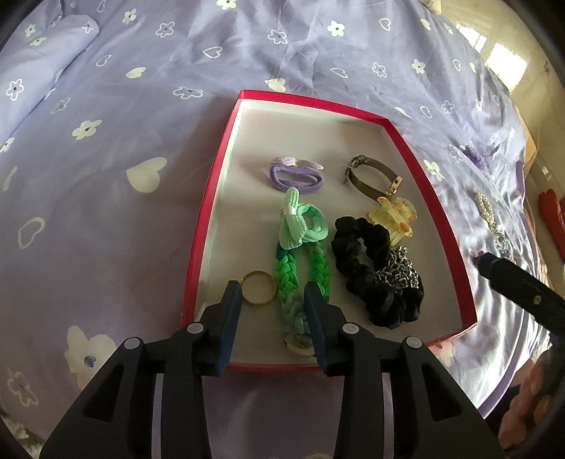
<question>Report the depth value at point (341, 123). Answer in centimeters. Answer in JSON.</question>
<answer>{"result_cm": 25.9}</answer>
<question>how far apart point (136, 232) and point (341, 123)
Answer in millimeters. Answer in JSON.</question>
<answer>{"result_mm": 271}</answer>
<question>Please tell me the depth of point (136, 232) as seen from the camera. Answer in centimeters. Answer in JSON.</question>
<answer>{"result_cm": 13.2}</answer>
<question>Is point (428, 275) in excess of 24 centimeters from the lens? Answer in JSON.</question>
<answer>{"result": false}</answer>
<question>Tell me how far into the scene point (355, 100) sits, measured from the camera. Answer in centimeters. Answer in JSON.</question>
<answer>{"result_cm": 29.7}</answer>
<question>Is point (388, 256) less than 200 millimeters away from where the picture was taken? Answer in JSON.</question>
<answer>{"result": true}</answer>
